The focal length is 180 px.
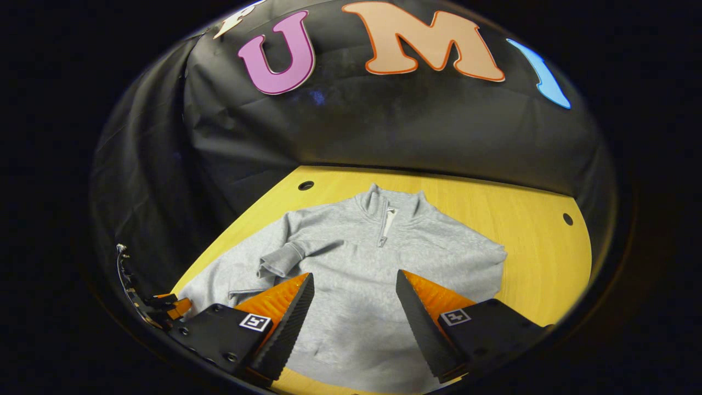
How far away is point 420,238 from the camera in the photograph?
11.92 inches

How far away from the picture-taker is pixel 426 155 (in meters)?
0.438

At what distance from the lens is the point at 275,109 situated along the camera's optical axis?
448 millimetres

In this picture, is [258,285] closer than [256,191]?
Yes

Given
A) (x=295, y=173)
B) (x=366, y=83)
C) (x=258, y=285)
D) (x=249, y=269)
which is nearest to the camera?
(x=258, y=285)

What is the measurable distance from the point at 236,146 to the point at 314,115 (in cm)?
38.1

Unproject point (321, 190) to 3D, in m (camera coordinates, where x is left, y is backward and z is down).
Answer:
(0.093, -0.529, -0.041)

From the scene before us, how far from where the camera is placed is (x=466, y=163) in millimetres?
399

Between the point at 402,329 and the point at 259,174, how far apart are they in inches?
29.18

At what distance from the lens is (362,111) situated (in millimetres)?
407

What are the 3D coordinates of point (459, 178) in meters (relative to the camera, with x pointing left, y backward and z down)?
(-0.324, -0.452, -0.082)

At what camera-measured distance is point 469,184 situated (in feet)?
1.383

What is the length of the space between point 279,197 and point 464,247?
526mm

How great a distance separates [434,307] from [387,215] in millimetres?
303

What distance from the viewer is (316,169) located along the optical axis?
64.9 centimetres

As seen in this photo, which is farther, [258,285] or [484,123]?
[484,123]

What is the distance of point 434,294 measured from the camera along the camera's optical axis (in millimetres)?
95
